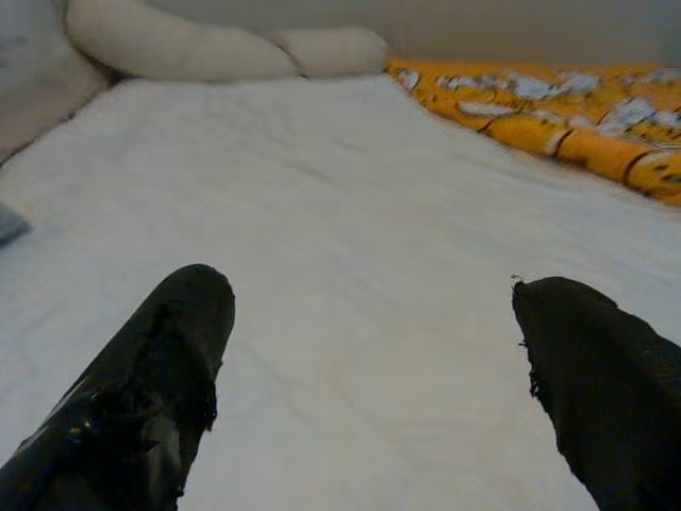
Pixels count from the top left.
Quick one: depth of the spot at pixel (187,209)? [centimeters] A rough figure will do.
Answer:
56 centimeters
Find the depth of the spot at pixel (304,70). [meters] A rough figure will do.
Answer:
1.09 meters
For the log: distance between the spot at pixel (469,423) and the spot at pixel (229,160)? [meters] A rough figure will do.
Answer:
0.53 meters
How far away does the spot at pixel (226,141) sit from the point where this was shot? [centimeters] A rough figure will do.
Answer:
75 centimeters
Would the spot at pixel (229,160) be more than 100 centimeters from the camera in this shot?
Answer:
no
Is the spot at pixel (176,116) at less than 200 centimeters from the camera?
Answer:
yes
